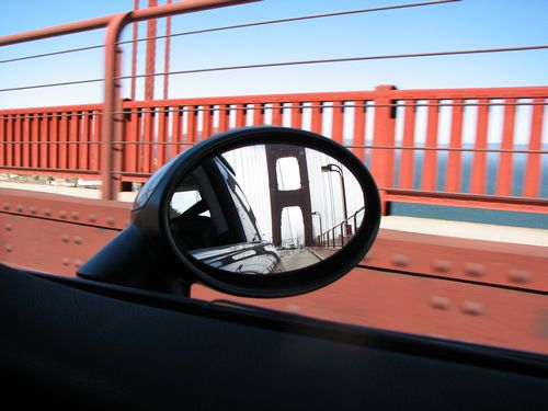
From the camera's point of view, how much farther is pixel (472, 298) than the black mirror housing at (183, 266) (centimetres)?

19.1 cm

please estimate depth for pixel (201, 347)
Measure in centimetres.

51.4 cm

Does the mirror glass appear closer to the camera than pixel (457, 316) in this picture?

yes

